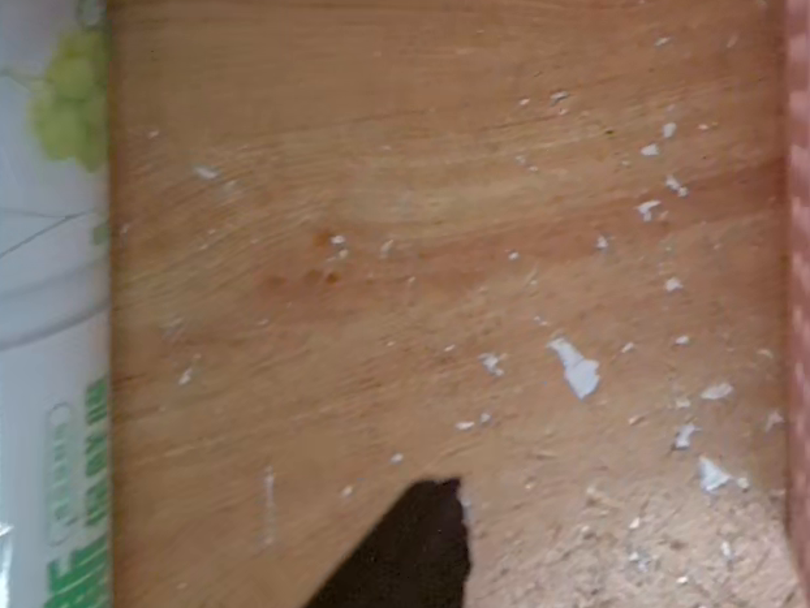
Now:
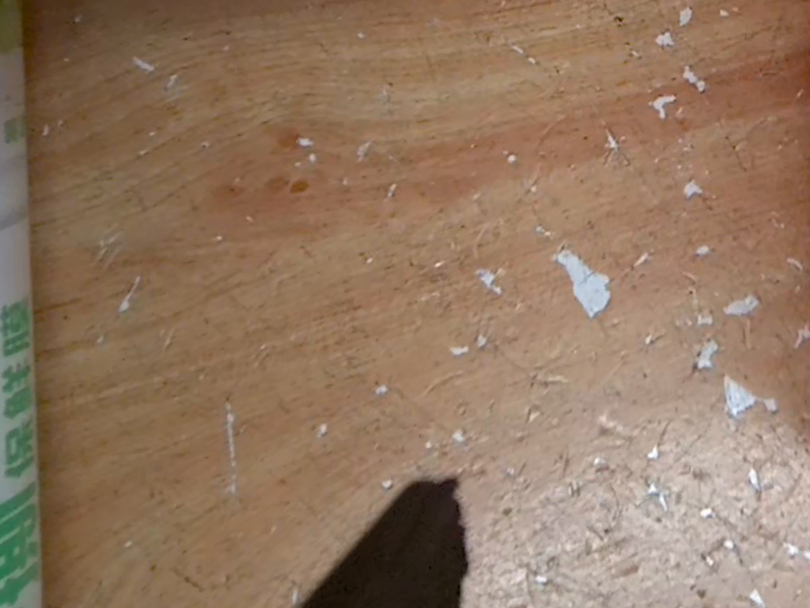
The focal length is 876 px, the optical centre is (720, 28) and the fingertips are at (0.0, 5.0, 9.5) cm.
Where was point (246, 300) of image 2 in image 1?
[285, 376]
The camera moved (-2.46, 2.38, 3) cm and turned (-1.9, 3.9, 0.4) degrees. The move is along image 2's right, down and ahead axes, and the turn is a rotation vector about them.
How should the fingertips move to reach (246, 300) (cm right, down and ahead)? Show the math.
Same point in image 1: (285, 376)
Lens distortion: small, but non-square pixels can throw off triangulation
Depth ≈ 22.0 cm
Right of the camera ≈ -12.0 cm
Down from the camera ≈ 6.4 cm
Offset = (right, down, depth) - fingertips = (-12.0, 6.4, 22.0) - (0.0, 5.0, 9.5) = (-12.0, 1.4, 12.5) cm
Would closing now pinch that exact spot? no
